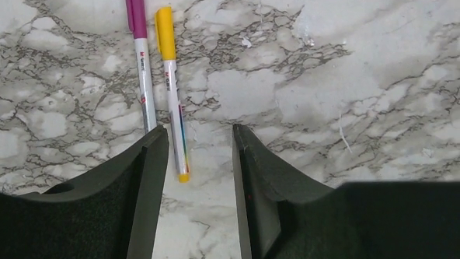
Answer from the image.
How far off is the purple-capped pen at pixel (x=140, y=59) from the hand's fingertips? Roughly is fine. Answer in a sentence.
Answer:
The gap between the jaw tips and the purple-capped pen at pixel (x=140, y=59) is about 11 cm.
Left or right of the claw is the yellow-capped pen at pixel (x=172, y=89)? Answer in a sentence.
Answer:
With respect to the fingers, the yellow-capped pen at pixel (x=172, y=89) is located on the left.
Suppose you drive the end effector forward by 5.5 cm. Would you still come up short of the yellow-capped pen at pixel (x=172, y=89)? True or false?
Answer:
True
